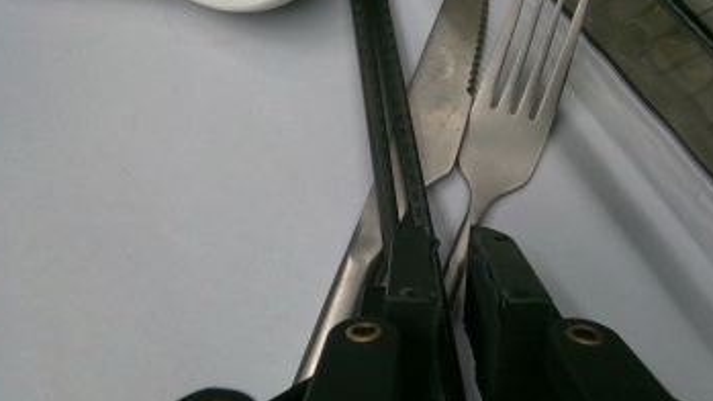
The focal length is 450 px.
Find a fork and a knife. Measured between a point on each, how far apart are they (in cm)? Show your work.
Fork: at (519, 115), depth ≈ 12.9 cm
Knife: at (442, 84), depth ≈ 13.5 cm
Offset in the image plane ≈ 2.5 cm
Depth offset = 13.5 - 12.9 = 0.6 cm
Total distance = √(offset in the image plane² + depth offset²) = √(2.5² + 0.6²) = 2.6 cm
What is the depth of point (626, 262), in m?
0.119
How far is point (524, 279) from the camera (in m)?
0.075
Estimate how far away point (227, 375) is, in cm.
11.8
